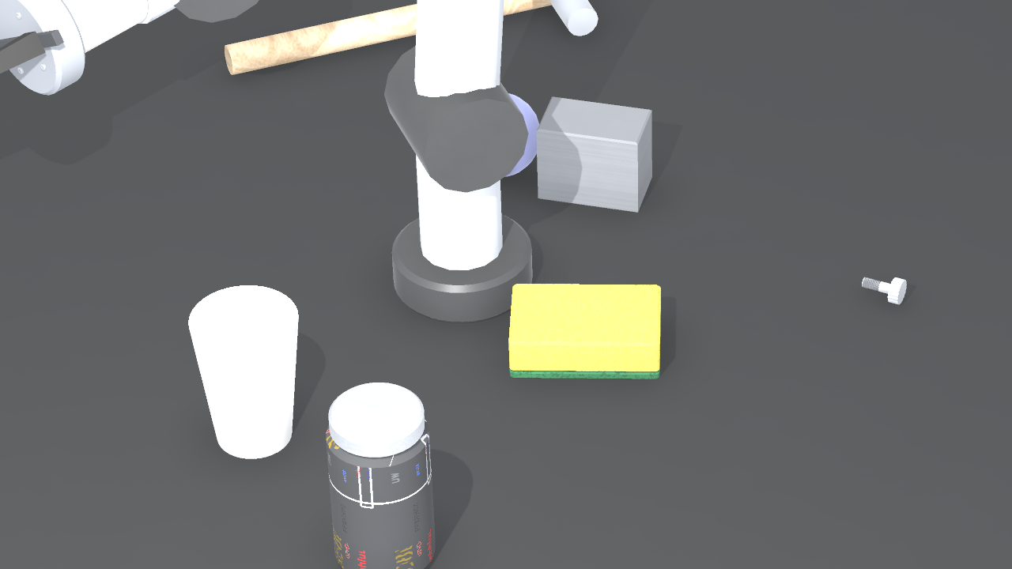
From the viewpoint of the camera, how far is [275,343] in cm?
240.4

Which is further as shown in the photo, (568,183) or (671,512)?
(568,183)

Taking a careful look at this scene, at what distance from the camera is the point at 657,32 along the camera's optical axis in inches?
113.34

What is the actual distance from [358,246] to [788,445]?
396mm

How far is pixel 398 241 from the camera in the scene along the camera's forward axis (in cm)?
260.8

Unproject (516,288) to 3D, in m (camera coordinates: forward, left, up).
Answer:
(2.561, -0.008, -0.003)

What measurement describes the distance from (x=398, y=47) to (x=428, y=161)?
400 mm

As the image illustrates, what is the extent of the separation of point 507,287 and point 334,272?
0.476 feet

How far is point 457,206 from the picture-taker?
2542 millimetres

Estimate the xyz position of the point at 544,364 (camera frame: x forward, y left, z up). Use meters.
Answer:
(2.523, -0.028, -0.058)

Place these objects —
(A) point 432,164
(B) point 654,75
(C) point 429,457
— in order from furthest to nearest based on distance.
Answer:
(B) point 654,75, (A) point 432,164, (C) point 429,457

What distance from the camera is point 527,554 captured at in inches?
93.85

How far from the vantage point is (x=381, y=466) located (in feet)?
7.524

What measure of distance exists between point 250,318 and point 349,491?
0.206 metres

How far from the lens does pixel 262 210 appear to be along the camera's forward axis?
2.701 m

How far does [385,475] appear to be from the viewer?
2.298 metres

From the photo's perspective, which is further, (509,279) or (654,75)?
(654,75)
